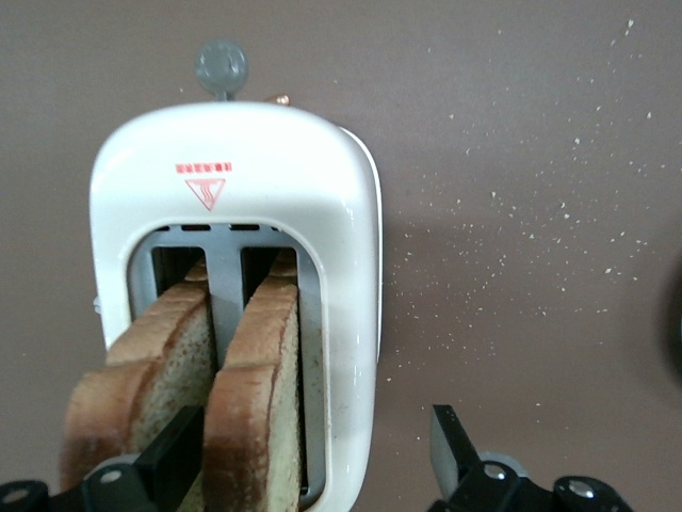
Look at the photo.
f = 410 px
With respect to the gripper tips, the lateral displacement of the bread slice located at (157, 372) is 55 millimetres to the left.
